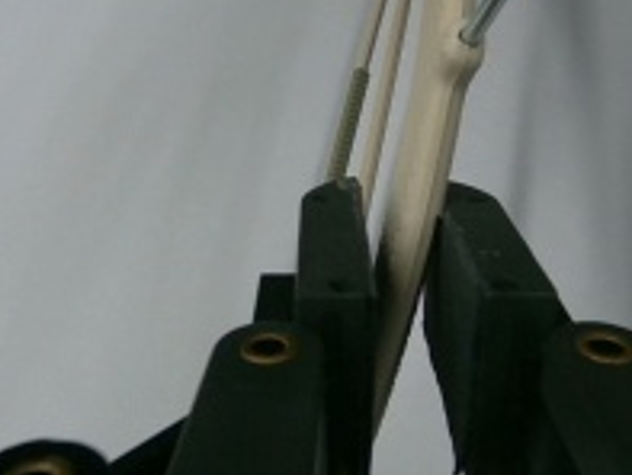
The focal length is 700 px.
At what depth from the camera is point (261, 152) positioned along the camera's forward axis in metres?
0.286

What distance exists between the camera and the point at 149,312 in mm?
263

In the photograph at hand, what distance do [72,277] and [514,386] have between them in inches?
9.55

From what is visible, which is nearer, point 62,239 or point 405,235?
point 405,235

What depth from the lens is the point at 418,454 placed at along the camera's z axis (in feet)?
0.675

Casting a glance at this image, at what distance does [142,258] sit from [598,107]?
0.181 meters

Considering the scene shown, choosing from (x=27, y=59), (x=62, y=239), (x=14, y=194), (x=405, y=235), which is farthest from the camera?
(x=27, y=59)

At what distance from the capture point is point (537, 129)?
0.814 feet

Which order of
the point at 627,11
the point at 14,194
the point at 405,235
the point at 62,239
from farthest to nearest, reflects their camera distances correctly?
the point at 14,194 → the point at 62,239 → the point at 627,11 → the point at 405,235

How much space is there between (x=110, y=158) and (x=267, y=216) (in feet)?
0.297

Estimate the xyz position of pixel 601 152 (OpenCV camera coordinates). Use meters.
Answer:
(0.098, -0.029, 0.235)

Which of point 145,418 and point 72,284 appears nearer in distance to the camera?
point 145,418

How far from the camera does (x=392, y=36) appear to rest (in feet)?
0.929

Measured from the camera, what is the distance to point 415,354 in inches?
8.71

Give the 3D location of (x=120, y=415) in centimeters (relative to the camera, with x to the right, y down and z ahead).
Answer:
(-6.7, 6.1, 24.5)

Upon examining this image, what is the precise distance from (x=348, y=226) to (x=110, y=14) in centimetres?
33.5

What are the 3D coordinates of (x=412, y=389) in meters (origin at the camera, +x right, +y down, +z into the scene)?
(0.030, 0.046, 0.216)

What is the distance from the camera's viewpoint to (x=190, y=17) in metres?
0.348

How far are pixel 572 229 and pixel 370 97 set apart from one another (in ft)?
0.320

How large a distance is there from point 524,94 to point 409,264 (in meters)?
0.195

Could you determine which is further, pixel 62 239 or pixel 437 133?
pixel 62 239

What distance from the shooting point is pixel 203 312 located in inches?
10.02

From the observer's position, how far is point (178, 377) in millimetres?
245
